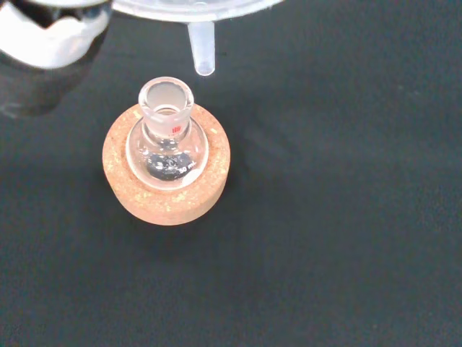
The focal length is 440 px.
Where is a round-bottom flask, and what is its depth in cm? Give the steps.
Location: (167, 144)
Endpoints: (134, 125), (208, 145)
Size in the image = sqrt((208 - 134)**2 + (145 - 125)**2) = 77 px
Actual size ~ 4.6 cm
Distance from the camera = focal length * actual size / size in the image = 440 * 4.6 / 77 = 26.3 cm
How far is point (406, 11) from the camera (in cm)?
36.9
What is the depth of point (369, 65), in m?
0.347
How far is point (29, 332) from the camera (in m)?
0.258
